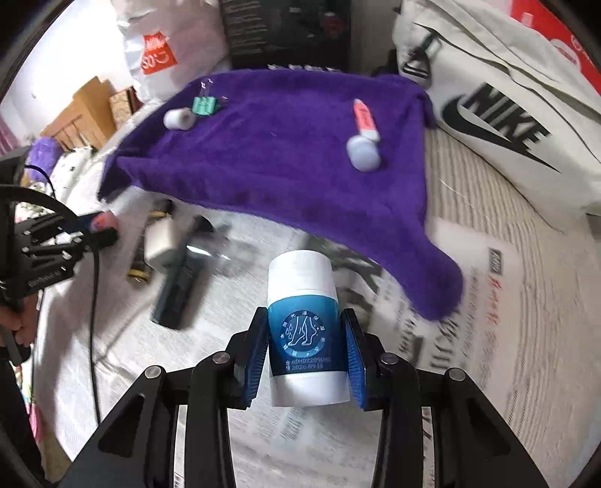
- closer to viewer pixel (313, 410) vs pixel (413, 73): pixel (313, 410)
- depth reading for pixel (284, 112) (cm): 23
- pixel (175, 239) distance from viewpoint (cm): 14
